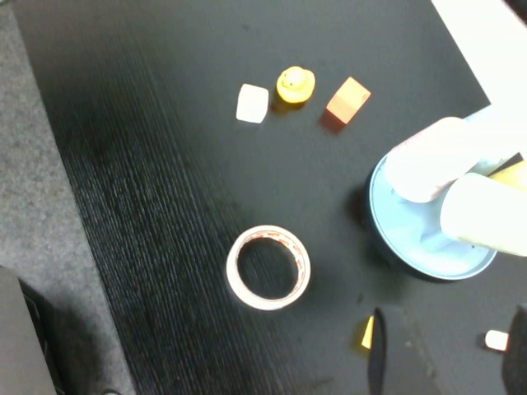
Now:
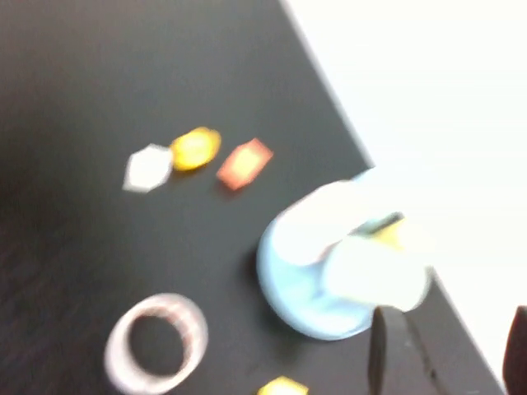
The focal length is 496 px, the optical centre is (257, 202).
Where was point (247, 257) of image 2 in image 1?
[353, 194]
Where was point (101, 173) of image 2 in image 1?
[213, 105]
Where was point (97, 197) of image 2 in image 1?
[210, 128]
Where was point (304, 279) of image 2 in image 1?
[413, 219]
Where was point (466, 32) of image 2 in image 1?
out of view
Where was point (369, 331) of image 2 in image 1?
[479, 275]
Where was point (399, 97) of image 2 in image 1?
[526, 29]
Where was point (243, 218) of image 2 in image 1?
[350, 154]
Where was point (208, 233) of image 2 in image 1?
[315, 168]
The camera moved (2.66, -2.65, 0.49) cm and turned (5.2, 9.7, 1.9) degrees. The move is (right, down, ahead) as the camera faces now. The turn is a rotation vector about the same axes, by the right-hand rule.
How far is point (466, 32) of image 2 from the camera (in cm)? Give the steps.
In image 1: out of view, so can't triangulate
Depth by eye ≈ 72.0 cm
